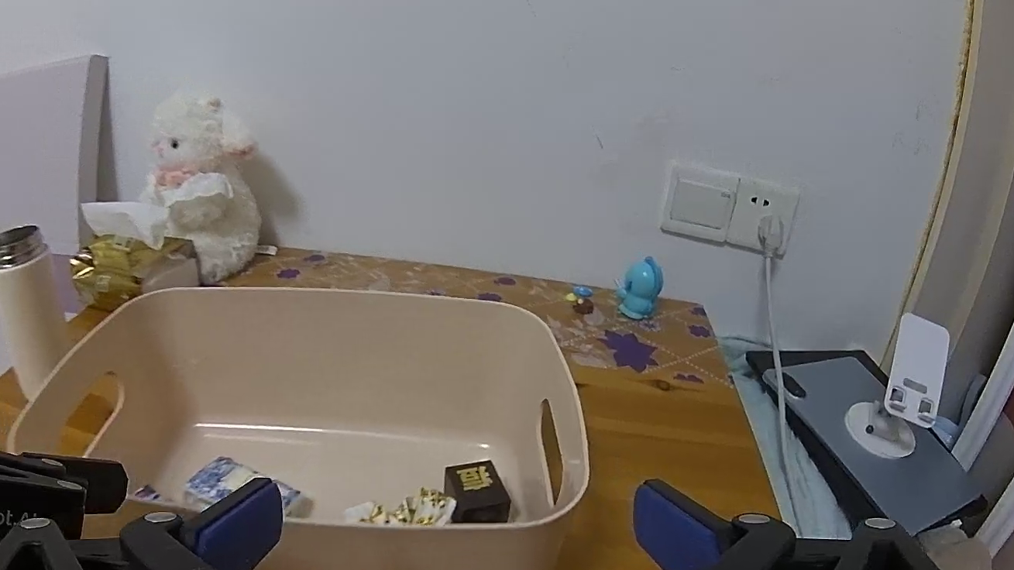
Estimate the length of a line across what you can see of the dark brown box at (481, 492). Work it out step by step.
True span ~ 3.4 cm
Opposite edges: (453, 497), (506, 489)
Apparent span = sqrt((506 - 453)**2 + (497 - 489)**2) = 54 px
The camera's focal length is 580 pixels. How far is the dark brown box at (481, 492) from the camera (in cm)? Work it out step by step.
Distance = focal length * true span / apparent span = 580 * 3.4 / 54 = 36.5 cm
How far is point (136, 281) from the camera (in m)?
0.550
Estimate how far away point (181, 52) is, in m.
0.634
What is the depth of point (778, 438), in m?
0.559
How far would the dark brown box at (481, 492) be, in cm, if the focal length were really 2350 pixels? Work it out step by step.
Distance = focal length * true span / apparent span = 2350 * 3.4 / 54 = 148.0 cm
